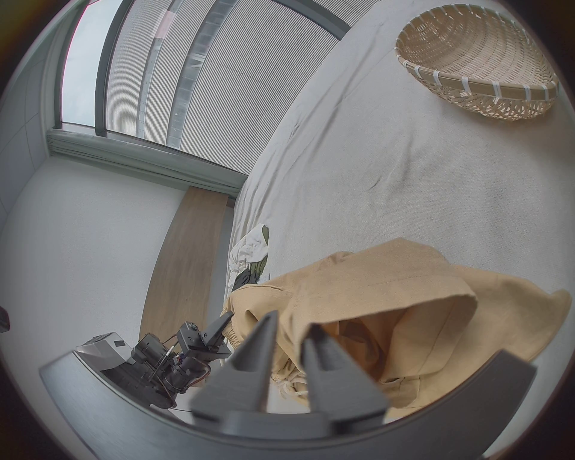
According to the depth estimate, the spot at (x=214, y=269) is 103.1 cm from the camera.
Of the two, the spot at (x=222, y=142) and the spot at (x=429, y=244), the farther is the spot at (x=222, y=142).
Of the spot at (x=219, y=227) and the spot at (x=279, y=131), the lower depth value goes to the spot at (x=279, y=131).
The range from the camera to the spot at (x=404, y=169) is 18.1 cm.
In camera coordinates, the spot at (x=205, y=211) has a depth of 121.6 cm.
